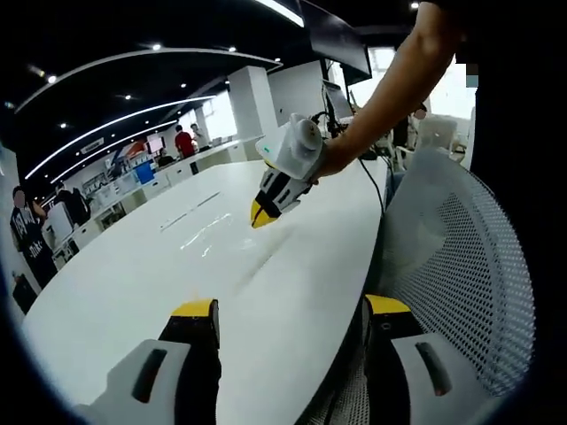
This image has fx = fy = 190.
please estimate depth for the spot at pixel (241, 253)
The camera is 34.4 centimetres from the spot at pixel (241, 253).
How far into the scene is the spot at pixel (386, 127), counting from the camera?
It's 22.4 centimetres away.
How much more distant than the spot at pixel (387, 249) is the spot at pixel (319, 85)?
374.7 centimetres, approximately.
